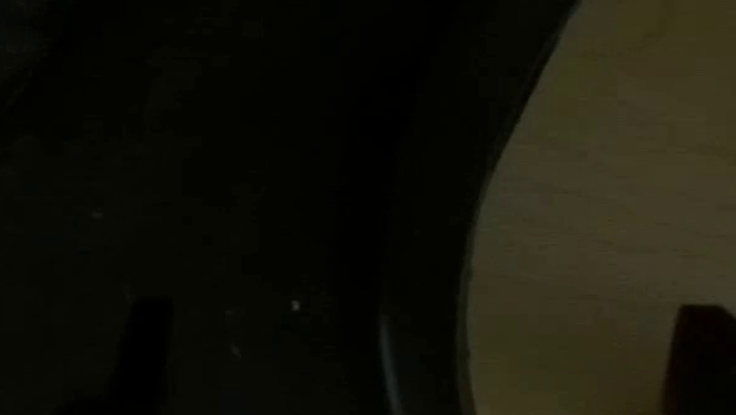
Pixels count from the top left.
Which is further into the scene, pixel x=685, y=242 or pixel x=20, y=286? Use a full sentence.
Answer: Looking at pixel x=685, y=242 and pixel x=20, y=286, the one further back is pixel x=685, y=242.
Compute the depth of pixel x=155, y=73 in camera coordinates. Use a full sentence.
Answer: In this image, the depth of pixel x=155, y=73 is roughly 7.0 inches.
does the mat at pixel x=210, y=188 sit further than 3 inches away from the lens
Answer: yes
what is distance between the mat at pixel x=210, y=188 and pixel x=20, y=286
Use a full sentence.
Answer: The actual distance between the mat at pixel x=210, y=188 and pixel x=20, y=286 is close to 1.7 inches.
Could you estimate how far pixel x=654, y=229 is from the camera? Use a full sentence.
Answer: As far as I can tell, pixel x=654, y=229 is 9.3 inches from the camera.
